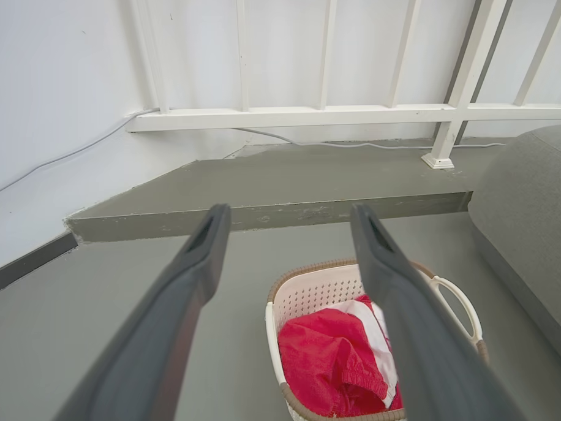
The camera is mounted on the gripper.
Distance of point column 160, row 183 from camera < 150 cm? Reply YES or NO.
YES
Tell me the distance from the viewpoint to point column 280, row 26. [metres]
0.827 m
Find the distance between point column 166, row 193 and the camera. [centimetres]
76.5 cm
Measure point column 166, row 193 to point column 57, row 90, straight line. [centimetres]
31.7 cm
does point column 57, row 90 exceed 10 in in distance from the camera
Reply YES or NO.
YES
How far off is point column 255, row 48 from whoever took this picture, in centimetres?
85.1 cm
